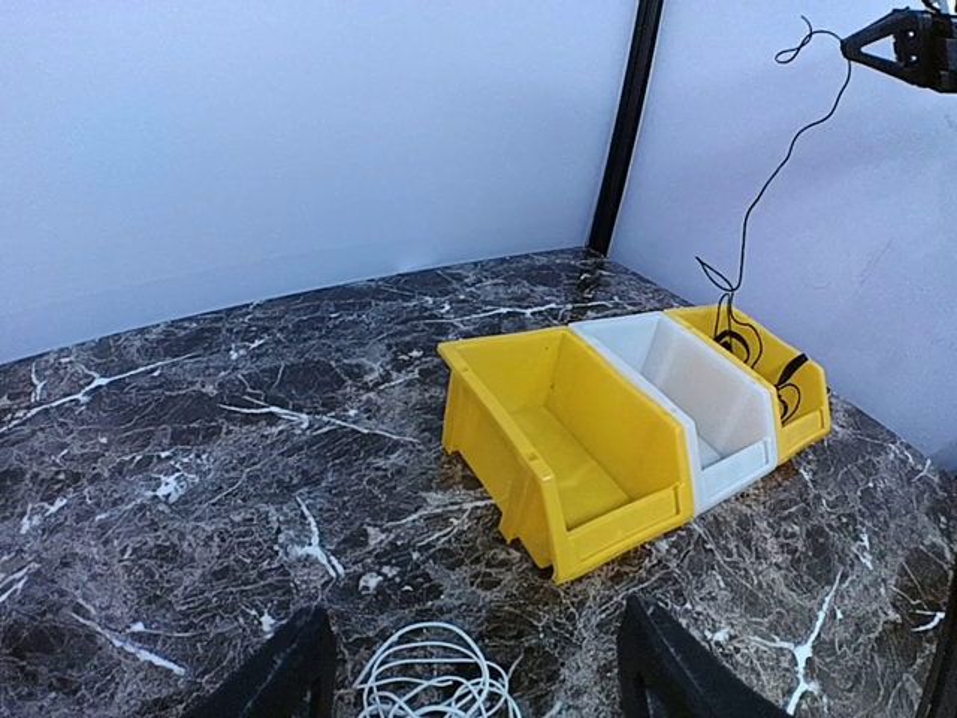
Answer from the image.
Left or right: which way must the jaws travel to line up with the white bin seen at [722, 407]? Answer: right
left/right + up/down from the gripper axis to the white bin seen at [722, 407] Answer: 221 mm right, then 116 mm down
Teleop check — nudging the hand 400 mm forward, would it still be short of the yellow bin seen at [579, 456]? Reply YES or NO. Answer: NO
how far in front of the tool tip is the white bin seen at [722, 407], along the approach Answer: 297 mm
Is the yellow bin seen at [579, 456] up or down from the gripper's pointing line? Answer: down
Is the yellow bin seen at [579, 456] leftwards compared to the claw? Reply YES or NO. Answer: NO
